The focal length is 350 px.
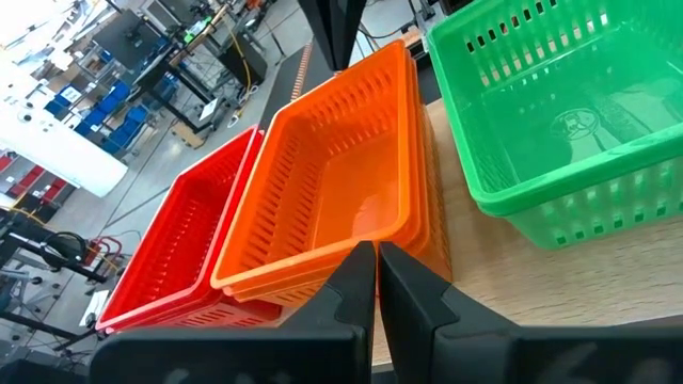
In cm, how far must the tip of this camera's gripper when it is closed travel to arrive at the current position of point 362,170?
16.2

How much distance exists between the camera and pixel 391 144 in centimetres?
26.6

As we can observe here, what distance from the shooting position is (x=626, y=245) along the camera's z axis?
5.56 inches

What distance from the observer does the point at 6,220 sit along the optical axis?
2451 mm

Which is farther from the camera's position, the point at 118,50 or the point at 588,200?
the point at 118,50

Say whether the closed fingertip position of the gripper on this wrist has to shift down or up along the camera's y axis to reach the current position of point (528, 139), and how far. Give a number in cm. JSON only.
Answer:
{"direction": "up", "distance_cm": 5.2}

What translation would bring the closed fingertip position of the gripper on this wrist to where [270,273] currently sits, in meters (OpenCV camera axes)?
(-0.044, 0.017, 0.050)

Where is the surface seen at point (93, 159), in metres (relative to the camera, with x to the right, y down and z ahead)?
(-3.236, -0.460, 4.407)

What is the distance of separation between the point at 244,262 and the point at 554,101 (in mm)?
206

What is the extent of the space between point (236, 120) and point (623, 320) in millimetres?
3676

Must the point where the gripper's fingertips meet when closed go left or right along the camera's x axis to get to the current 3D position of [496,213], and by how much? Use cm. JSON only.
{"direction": "right", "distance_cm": 4.4}

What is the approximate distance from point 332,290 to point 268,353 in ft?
0.119

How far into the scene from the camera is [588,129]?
18.6 centimetres

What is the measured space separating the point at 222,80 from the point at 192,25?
2.039 feet

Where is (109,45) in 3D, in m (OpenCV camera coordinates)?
(-2.299, -1.465, 3.341)

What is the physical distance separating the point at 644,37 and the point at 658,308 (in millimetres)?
161

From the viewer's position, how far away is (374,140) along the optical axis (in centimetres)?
27.9

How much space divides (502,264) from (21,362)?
2.501m

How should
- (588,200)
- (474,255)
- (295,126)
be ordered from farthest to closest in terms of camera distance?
(295,126)
(474,255)
(588,200)

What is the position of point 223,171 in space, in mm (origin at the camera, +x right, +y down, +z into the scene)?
(-113, -22, 323)

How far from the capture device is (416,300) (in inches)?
2.66

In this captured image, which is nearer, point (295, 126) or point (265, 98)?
point (295, 126)

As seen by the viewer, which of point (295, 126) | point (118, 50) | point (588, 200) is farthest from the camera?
point (118, 50)

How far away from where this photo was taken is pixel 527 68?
9.14 inches

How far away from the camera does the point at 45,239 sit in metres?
2.671

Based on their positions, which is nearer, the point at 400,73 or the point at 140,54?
the point at 400,73

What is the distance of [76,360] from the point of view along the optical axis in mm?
2368
